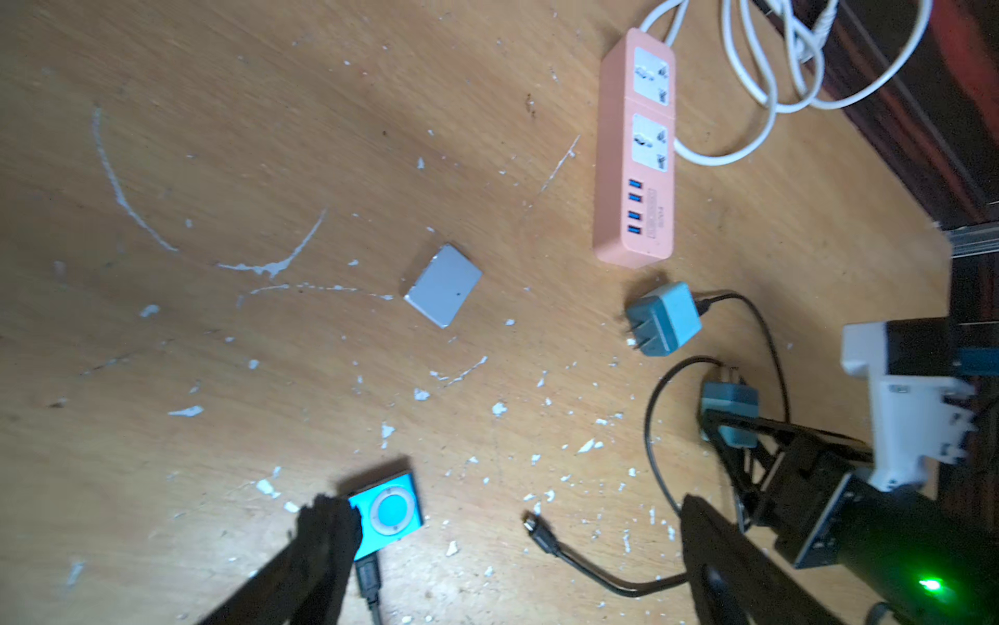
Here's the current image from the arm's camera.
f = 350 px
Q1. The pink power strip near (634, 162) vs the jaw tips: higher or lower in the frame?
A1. higher

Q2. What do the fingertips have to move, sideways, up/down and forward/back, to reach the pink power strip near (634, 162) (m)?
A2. 0.085 right, 0.068 up, 0.201 forward

